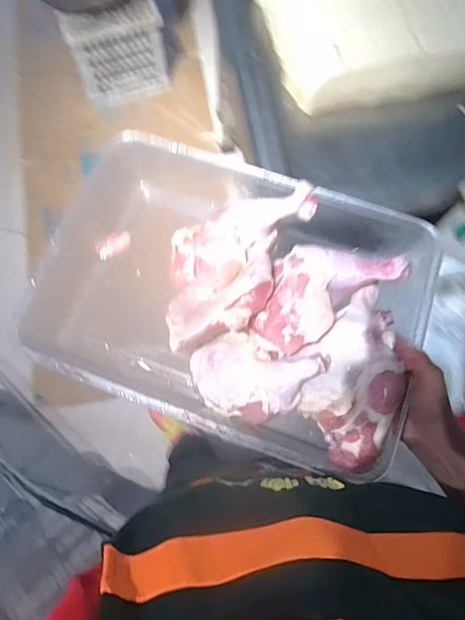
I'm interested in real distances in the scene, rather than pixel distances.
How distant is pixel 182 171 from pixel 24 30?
1866 millimetres

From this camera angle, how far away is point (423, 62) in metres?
0.913

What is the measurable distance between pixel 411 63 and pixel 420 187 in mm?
267

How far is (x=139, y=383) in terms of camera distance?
498 millimetres

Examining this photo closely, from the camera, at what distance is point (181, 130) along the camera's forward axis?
1881 mm

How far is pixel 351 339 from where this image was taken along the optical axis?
0.461 metres

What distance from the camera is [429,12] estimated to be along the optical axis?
94.1 centimetres

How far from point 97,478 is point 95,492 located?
1.68 inches

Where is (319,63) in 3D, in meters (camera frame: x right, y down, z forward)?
(0.190, -0.536, 0.937)

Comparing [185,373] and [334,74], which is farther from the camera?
[334,74]

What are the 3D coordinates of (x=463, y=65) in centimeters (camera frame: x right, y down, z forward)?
(50.3, -53.2, 93.8)

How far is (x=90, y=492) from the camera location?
1.401m

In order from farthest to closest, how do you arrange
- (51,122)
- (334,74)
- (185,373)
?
1. (51,122)
2. (334,74)
3. (185,373)

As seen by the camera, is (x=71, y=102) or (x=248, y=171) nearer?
(x=248, y=171)

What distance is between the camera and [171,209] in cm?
56.4

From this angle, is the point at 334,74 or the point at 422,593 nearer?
the point at 422,593

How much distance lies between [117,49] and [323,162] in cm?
109.7

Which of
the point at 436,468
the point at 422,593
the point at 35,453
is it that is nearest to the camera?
the point at 422,593

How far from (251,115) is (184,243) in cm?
41.6

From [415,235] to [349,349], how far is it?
15.6 centimetres

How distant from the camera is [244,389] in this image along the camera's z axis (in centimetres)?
45.5

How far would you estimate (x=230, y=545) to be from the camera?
0.269 metres

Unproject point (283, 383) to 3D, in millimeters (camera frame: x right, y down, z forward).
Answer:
(53, 76, 445)
